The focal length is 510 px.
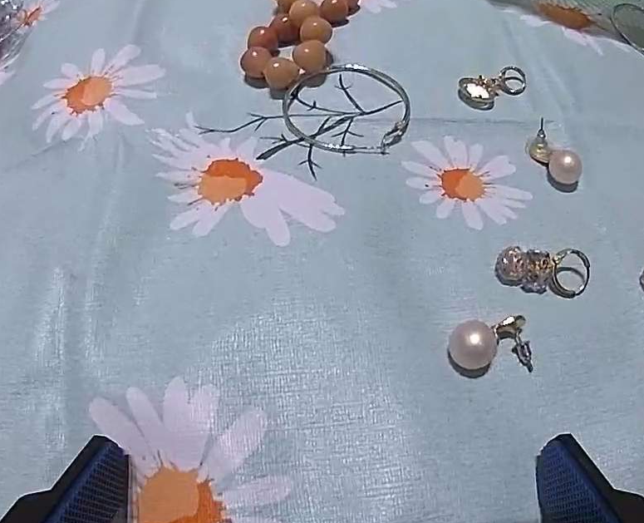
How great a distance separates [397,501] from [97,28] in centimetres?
22.7

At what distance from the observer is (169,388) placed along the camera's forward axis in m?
0.118

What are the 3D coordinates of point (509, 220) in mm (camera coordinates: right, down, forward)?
(57, -13, 148)

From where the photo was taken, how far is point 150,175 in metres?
0.156

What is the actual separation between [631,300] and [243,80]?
15.1 centimetres

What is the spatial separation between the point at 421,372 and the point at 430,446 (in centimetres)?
1.9

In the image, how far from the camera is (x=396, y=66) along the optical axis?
186 mm

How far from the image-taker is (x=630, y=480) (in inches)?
4.10

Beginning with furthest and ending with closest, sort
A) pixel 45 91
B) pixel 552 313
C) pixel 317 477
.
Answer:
pixel 45 91
pixel 552 313
pixel 317 477

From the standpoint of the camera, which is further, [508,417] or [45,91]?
[45,91]

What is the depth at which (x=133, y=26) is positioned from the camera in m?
0.203

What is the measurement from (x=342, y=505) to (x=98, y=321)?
78 millimetres

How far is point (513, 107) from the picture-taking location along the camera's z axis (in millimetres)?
176

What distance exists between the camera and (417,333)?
127 millimetres

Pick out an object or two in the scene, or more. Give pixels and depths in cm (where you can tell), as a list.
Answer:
- silver hoop (346, 113)
- amber bead bracelet (303, 25)
- pearl earring (472, 347): 11.8 cm

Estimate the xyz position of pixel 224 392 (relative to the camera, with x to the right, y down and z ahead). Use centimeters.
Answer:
(-2.3, 3.1, 11.8)

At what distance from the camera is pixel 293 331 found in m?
0.127
